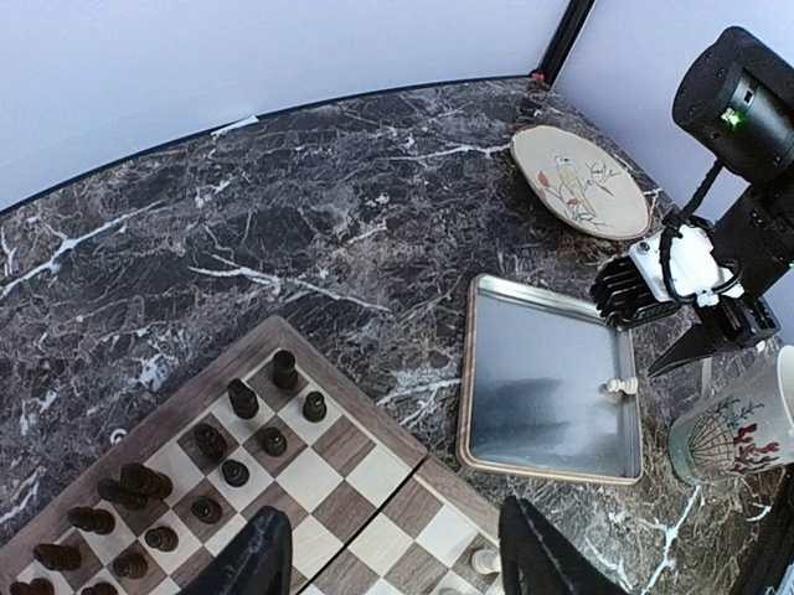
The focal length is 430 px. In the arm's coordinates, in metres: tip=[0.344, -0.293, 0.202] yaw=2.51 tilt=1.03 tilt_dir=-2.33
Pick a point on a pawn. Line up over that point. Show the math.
Pawn: pixel (241, 396)
Going straight down, the gripper lands at: (337, 540)
Gap right in the image: about -0.061 m
Gap up in the image: about 0.075 m
Image right, in the arm's axes = (cos(yaw), sin(yaw)) = (cos(2.51), sin(2.51)) = (-0.807, 0.590)
Image up, in the arm's axes = (-sin(yaw), cos(yaw)) = (-0.590, -0.807)
Move = gap right * image right + gap up * image up = -0.061 * (-0.807, 0.590) + 0.075 * (-0.590, -0.807) = (0.005, -0.097) m
New position = tip + move = (0.344, -0.293) + (0.005, -0.097) = (0.349, -0.390) m
Length of the move = sqrt(0.005^2 + (-0.097)^2) = 0.097 m
Lined up before moving (within 0.02 m)? 0.097 >= 0.02, so no
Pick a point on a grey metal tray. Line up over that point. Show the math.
Grey metal tray: pixel (539, 418)
Going straight down, the gripper lands at: (337, 540)
Gap right in the image: about 0.159 m
Gap up in the image: about 0.091 m
Image right, in the arm's axes = (cos(yaw), sin(yaw)) = (cos(2.51), sin(2.51)) = (-0.807, 0.590)
Image up, in the arm's axes = (-sin(yaw), cos(yaw)) = (-0.590, -0.807)
Move = gap right * image right + gap up * image up = 0.159 * (-0.807, 0.590) + 0.091 * (-0.590, -0.807) = (-0.182, 0.020) m
New position = tip + move = (0.344, -0.293) + (-0.182, 0.020) = (0.162, -0.273) m
Length of the move = sqrt((-0.182)^2 + 0.020^2) = 0.183 m
Lined up before moving (within 0.02 m)? 0.183 >= 0.02, so no
